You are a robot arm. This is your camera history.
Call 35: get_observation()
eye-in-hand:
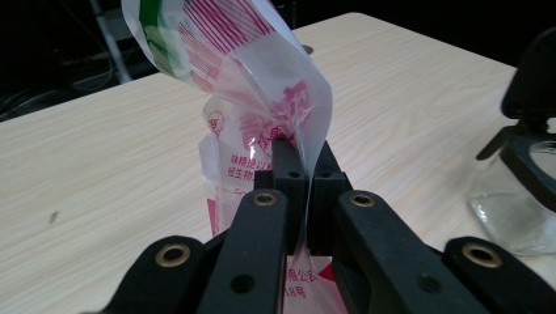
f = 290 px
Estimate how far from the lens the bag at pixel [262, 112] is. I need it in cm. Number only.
12.4
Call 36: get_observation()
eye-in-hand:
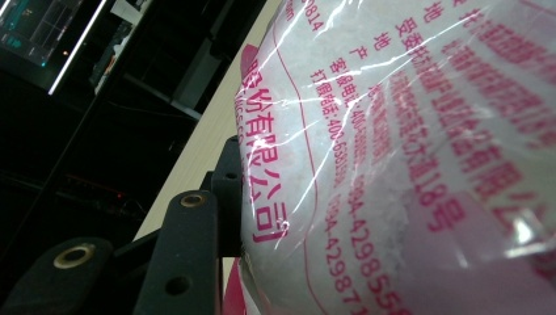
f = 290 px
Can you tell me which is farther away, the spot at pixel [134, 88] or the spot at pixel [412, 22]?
spot at pixel [134, 88]
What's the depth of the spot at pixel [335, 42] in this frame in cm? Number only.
8.8
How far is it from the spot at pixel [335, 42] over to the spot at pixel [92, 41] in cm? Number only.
166.2
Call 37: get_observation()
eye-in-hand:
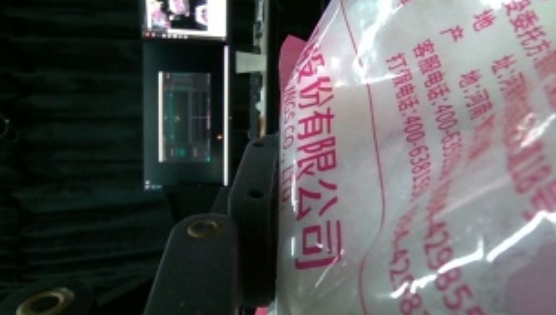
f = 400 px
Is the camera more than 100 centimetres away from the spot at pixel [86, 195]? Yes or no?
Yes
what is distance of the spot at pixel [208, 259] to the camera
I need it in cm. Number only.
6.9
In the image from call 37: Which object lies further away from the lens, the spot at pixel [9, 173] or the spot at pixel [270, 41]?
spot at pixel [9, 173]
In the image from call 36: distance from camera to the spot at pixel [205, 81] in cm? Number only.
157.2
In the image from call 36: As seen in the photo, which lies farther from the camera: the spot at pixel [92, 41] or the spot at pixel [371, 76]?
spot at pixel [92, 41]
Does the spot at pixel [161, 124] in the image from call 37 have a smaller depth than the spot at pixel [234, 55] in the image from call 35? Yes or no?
No
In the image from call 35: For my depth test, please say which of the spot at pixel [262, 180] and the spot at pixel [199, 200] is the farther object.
spot at pixel [199, 200]
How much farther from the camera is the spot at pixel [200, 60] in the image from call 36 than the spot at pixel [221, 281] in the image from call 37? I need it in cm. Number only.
146.1
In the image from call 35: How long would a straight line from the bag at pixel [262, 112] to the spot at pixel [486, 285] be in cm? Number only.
9.6
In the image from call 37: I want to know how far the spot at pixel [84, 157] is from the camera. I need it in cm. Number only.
217.6
